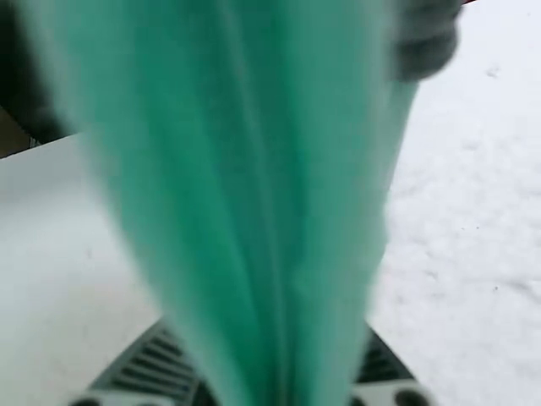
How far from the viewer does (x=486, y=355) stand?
0.193 metres

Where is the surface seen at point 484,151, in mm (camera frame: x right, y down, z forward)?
(160, -40, 287)

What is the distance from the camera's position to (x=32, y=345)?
24.9 centimetres

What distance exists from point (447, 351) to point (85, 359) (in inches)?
8.20

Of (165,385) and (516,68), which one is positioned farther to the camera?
(516,68)

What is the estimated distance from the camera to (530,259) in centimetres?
22.5

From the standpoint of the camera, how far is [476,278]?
22.3 cm

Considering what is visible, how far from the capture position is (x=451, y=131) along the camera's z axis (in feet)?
1.012

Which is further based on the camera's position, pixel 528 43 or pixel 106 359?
pixel 528 43

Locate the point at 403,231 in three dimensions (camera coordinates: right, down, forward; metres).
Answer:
(0.088, 0.017, 0.252)

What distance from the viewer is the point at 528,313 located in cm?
20.4

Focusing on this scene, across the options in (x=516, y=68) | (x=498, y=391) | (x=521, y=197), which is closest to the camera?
(x=498, y=391)

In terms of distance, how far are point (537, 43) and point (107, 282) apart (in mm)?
436

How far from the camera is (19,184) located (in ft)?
1.228

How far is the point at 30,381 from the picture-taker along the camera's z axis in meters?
0.232

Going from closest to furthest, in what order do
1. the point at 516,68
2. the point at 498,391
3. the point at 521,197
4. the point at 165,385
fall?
the point at 165,385 < the point at 498,391 < the point at 521,197 < the point at 516,68

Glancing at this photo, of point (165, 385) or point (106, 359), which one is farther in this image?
point (106, 359)

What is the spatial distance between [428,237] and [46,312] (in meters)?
0.262

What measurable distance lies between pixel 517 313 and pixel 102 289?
0.258m

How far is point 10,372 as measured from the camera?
23.9 cm

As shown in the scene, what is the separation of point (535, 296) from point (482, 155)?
4.56 inches

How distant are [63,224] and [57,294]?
7.2cm

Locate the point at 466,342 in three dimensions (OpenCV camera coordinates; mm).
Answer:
(102, 72, 199)
